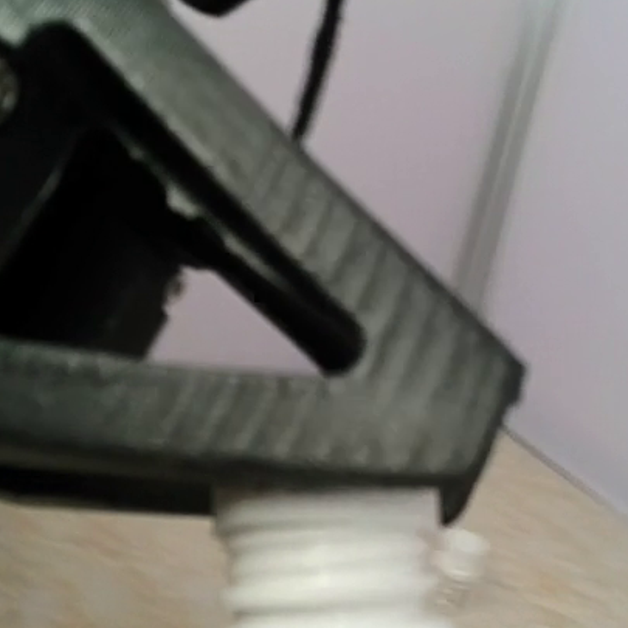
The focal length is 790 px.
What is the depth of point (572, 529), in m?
0.72
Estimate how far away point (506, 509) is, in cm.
72.7
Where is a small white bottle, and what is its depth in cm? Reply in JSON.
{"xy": [332, 579], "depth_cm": 7.5}
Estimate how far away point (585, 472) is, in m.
0.83
